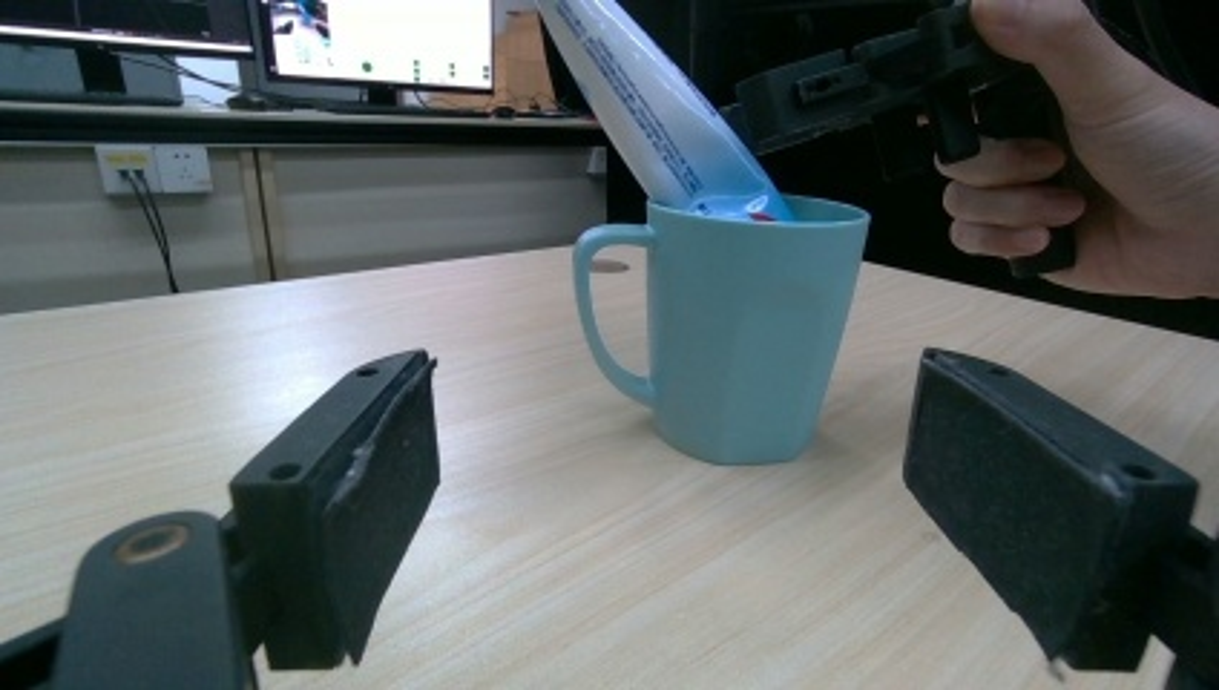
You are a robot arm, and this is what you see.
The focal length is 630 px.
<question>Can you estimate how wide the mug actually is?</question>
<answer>Approximately 109 millimetres.</answer>
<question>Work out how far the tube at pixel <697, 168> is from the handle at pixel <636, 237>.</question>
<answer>Approximately 37 millimetres.</answer>
